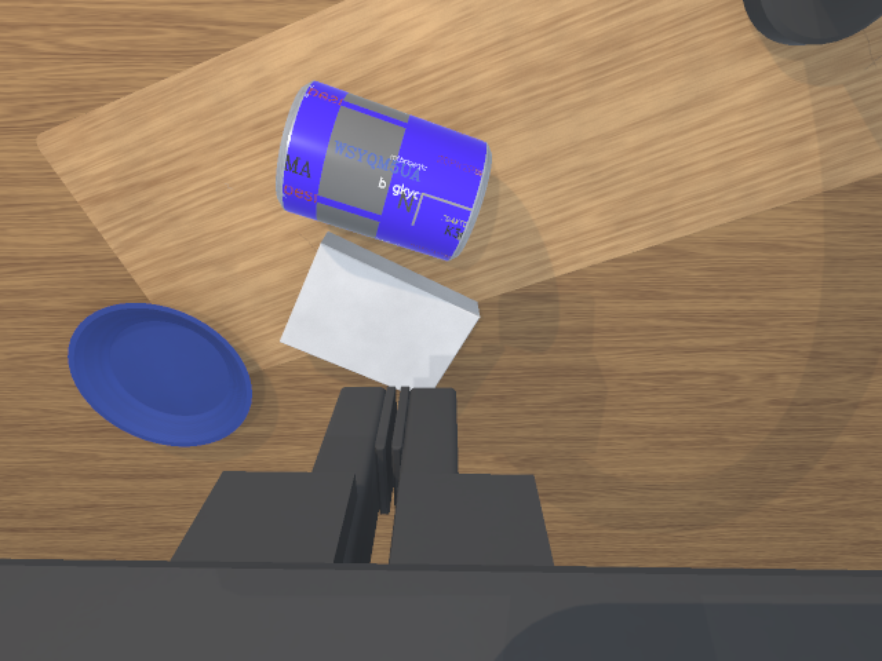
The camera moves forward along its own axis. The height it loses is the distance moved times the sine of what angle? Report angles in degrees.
60 deg.

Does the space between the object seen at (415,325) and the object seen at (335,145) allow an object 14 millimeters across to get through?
Yes.

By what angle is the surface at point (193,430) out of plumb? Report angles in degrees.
53 deg.

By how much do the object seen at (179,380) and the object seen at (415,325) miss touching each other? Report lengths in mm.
39 millimeters.

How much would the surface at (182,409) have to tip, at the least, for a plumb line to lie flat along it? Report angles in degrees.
88 deg.

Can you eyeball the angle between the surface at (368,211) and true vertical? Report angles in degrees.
69 deg.

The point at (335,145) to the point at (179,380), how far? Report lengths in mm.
261 millimeters.

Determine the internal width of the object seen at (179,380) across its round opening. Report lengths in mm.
131 millimeters.

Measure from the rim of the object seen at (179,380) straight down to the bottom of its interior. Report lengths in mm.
14 millimeters.

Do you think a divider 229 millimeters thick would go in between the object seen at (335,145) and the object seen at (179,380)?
No.

